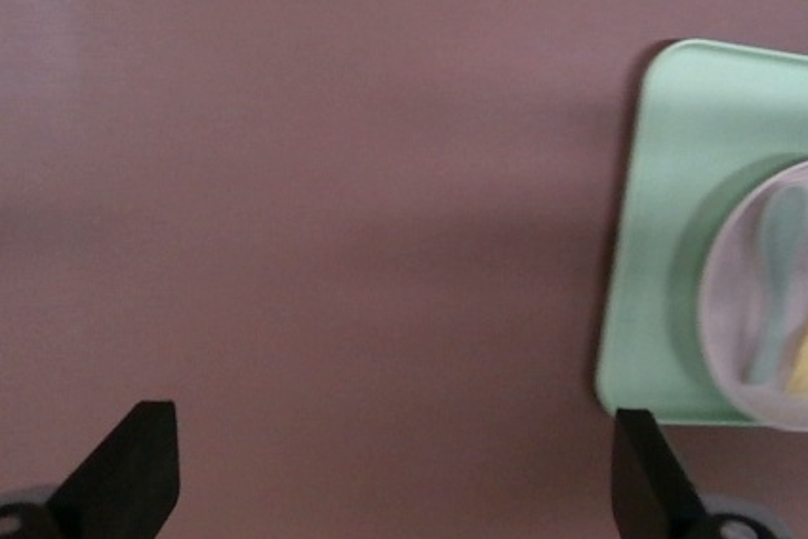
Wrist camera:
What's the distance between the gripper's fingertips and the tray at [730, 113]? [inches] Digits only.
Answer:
16.1
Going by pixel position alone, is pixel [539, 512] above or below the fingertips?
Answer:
below
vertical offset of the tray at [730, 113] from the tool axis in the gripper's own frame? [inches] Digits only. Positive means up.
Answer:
2.8
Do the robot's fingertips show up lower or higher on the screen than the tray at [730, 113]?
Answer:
lower
